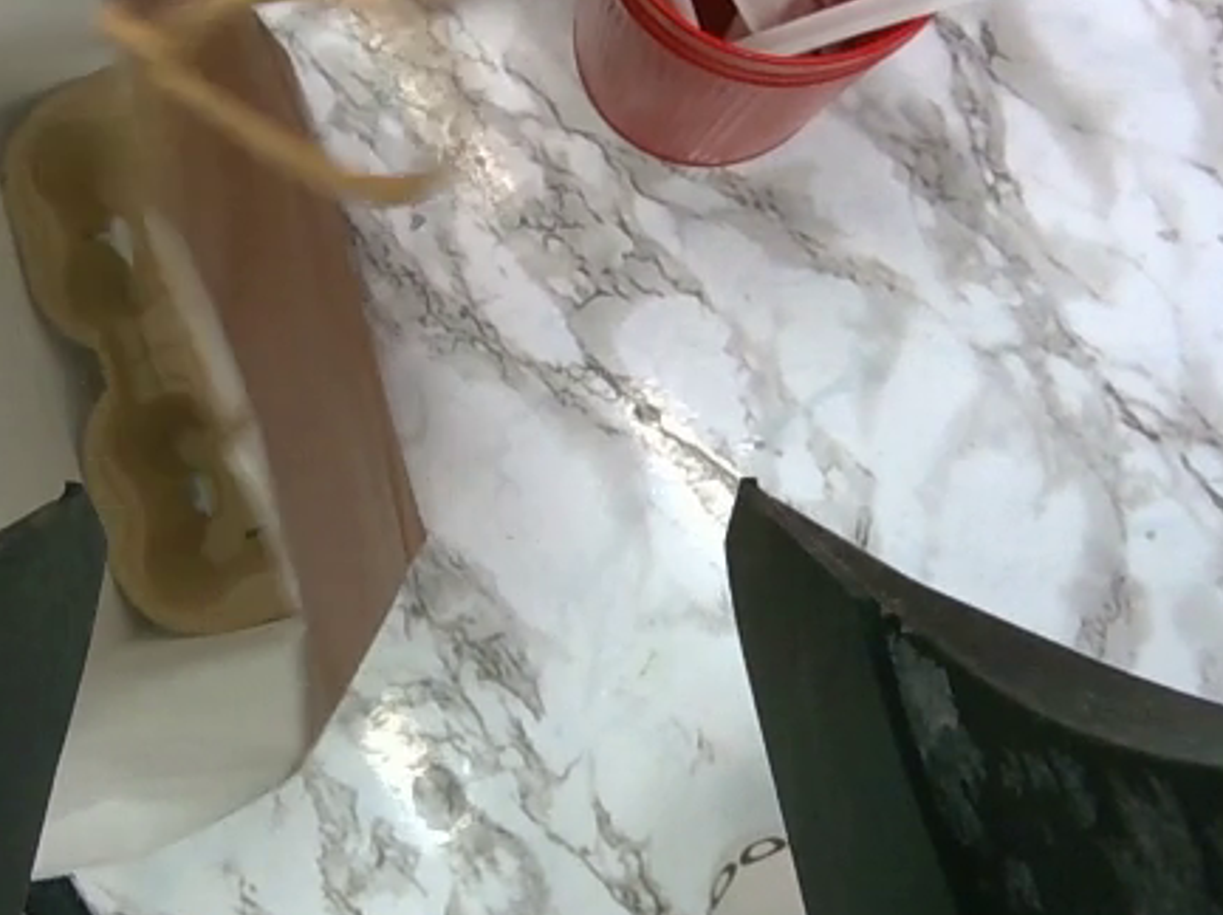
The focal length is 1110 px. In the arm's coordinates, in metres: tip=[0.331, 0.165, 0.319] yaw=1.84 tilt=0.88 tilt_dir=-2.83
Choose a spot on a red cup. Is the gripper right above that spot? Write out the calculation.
Red cup: pixel (696, 100)
Where the gripper would land: (481, 430)
Offset right in the picture ≈ 0.072 m
Offset up in the picture ≈ 0.108 m
Picture right, in the arm's axes = (cos(yaw), sin(yaw)) = (cos(1.84), sin(1.84)) = (-0.266, 0.964)
Picture up, in the arm's axes = (-sin(yaw), cos(yaw)) = (-0.964, -0.266)
Move = offset right × picture right + offset up × picture up = 0.072 × (-0.266, 0.964) + 0.108 × (-0.964, -0.266) = (-0.123, 0.041) m
New position = tip + move = (0.331, 0.165) + (-0.123, 0.041) = (0.208, 0.206) m
Length of the move = √((-0.123)² + 0.041²) = 0.130 m
Lined up (within 0.02 m)? 0.130 ≥ 0.02, so no
